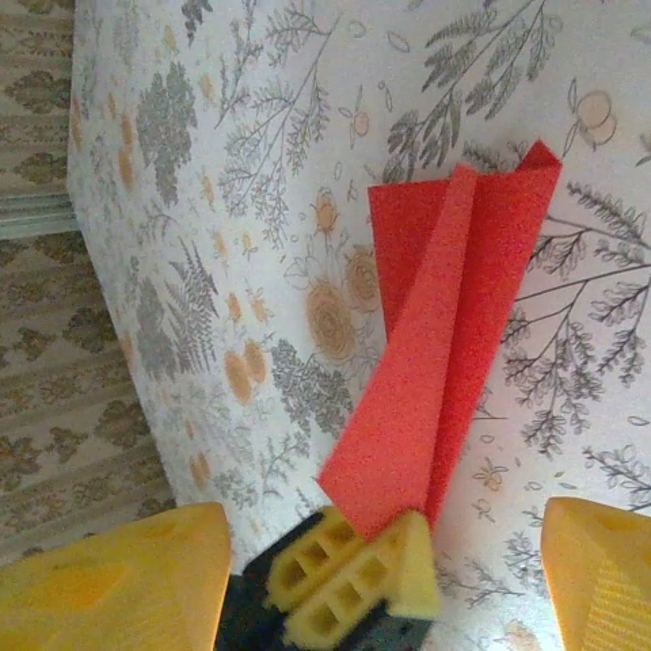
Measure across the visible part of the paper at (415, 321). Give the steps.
Real size ≈ 12.4 cm
Endpoints: (346, 517), (469, 168)
Size in pixels = √((469 - 346)² + (517 - 168)²) = 370 px
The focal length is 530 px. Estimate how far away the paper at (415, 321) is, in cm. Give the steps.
Depth = focal length · real size / size in pixels = 530 · 12.4 / 370 = 17.8 cm
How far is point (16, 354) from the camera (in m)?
0.689
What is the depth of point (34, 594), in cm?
6.5
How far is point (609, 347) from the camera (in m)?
0.151
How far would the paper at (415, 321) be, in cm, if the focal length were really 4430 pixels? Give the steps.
Depth = focal length · real size / size in pixels = 4430 · 12.4 / 370 = 148.5 cm
